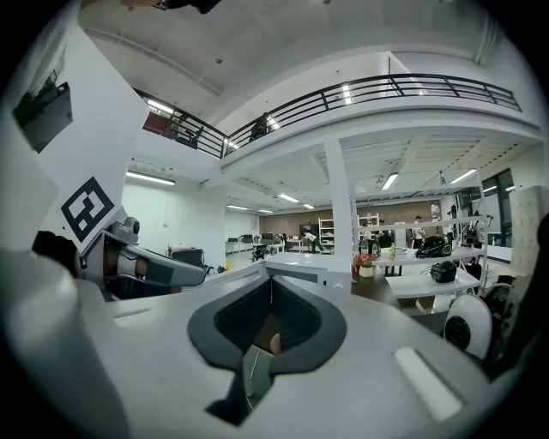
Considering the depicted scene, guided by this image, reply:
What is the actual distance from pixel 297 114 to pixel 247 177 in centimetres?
198.3

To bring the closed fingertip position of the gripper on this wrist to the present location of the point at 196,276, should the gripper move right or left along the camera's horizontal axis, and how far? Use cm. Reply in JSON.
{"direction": "left", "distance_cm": 8.2}

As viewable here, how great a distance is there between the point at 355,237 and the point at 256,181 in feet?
9.81

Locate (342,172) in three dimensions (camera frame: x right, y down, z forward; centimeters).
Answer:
(83.8, -52.6, 141.8)

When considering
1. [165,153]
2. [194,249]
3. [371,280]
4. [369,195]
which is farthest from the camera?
[194,249]

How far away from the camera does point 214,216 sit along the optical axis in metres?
3.98

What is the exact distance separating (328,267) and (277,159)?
1957 millimetres

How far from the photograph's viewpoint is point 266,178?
11.440ft

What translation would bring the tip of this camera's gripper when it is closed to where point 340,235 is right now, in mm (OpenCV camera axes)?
(780, 168, 1293)

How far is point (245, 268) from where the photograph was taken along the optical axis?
1.756ft

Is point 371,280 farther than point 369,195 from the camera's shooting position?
No

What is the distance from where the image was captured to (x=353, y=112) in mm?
1235

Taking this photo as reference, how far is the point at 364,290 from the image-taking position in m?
0.66

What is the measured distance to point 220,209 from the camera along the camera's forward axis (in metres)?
4.17

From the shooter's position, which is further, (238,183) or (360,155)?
(238,183)

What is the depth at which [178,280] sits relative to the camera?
112mm

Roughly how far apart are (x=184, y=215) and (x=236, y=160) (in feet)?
7.03

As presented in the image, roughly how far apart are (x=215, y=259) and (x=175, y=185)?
2494mm

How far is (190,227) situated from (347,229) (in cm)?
372.0

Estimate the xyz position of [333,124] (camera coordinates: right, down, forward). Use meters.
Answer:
(0.818, -1.251, 1.466)

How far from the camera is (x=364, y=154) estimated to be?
6.882ft

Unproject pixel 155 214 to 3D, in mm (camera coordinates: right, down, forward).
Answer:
(-2907, -37, 2569)

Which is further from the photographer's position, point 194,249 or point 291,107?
point 194,249

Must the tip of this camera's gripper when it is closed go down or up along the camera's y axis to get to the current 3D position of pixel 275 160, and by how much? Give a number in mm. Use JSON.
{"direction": "up", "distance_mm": 995}

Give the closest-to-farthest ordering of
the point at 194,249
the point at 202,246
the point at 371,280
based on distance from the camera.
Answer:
the point at 371,280
the point at 194,249
the point at 202,246

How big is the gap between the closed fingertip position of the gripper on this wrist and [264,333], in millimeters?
499

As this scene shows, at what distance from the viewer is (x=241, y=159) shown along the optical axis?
2440mm
